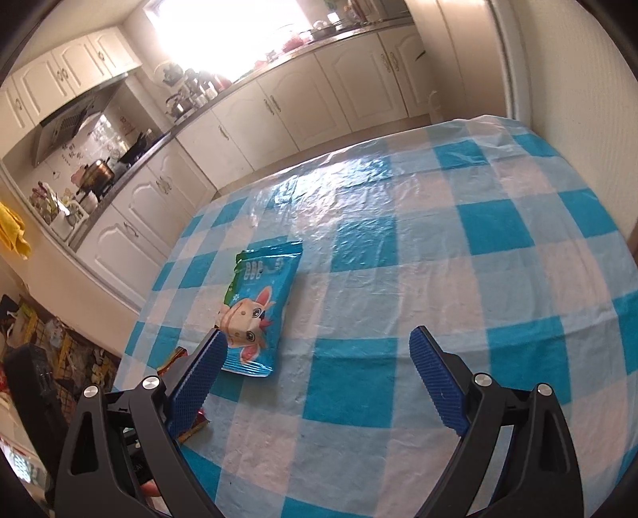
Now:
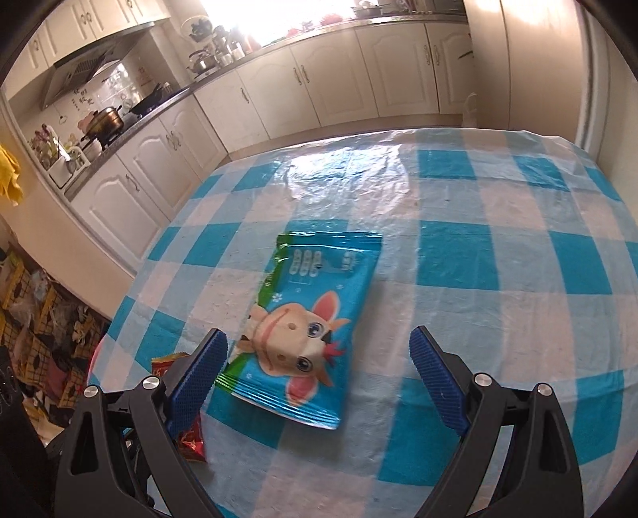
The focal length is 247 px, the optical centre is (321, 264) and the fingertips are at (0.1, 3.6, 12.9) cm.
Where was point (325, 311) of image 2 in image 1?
[263, 299]
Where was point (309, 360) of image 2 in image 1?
[252, 332]
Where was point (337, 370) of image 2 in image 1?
[268, 336]
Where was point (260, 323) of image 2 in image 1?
[224, 315]
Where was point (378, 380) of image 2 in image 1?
[299, 342]
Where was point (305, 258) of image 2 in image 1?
[253, 267]
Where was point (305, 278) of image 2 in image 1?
[253, 281]
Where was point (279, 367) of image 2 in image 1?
[236, 342]
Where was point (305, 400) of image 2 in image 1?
[251, 360]
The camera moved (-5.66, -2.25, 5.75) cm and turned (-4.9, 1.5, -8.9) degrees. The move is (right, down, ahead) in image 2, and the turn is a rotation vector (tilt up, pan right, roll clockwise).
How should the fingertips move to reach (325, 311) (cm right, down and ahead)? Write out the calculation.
Same point in image 1: (263, 299)
Lens distortion: small
With the camera's turn undone = (263, 299) rotated by (4.9, -1.5, 8.9) degrees = (253, 268)
Parallax in x = 253 − 325 = -72 px
Pixels from centre = 253 − 321 = -68 px
Depth = (focal length × move right − pixels from centre × move ahead) ÷ parallax = (247 × (-5.66) − (-68) × 5.75) ÷ (-72) = (-1398.02 − (-391)) ÷ (-72) = -1007.02 ÷ (-72) = 14.0 cm
Right of the camera = (x − centre x) × depth ÷ focal length = (325 − 321) × 14.0 ÷ 247 = 0.2 cm
Down from the camera = (y − centre y) × depth ÷ focal length = (311 − 264) × 14.0 ÷ 247 = 2.7 cm
From the fingertips = (right, down, depth) − fingertips = (0.2, 2.7, 14.0) − (0.1, 3.6, 12.9) = (0.1, -0.9, 1.1) cm
Between the fingers? maybe
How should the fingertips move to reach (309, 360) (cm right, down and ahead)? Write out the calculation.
Same point in image 1: (252, 332)
Lens distortion: small
With the camera's turn undone = (252, 332) rotated by (4.9, -1.5, 8.9) degrees = (238, 299)
Parallax in x = 238 − 309 = -71 px
Pixels from centre = 238 − 321 = -83 px
Depth = (focal length × move right − pixels from centre × move ahead) ÷ parallax = (247 × (-5.66) − (-83) × 5.75) ÷ (-71) = (-1398.02 − (-477.25)) ÷ (-71) = -920.77 ÷ (-71) = 13.0 cm
Right of the camera ≈ -0.7 cm
Down from the camera ≈ 5.3 cm
From the fingertips = (right, down, depth) − fingertips = (-0.7, 5.3, 13.0) − (0.1, 3.6, 12.9) = (-0.8, 1.7, 0.1) cm
Between the fingers? maybe
